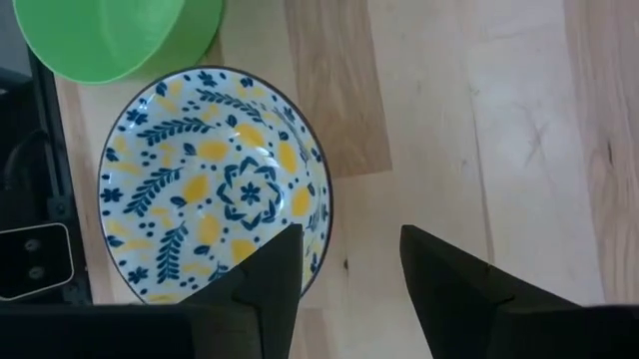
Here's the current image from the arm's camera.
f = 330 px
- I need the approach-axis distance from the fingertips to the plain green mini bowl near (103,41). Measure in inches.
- The plain green mini bowl near (103,41) is 5.5 in ahead.
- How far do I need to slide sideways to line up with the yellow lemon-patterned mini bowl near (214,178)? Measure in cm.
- It's 7.5 cm left.
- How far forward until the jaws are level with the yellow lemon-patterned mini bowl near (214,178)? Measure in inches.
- Approximately 3.4 in.
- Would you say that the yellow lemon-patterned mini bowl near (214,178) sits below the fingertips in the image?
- No.
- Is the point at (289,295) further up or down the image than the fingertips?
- In the image, the point at (289,295) appears further down.
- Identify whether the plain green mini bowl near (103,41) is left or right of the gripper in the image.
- left
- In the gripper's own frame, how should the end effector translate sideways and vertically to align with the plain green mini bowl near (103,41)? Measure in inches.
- To center the plain green mini bowl near (103,41) on the tool axis, the gripper moves 6.2 in left and 2.7 in up.
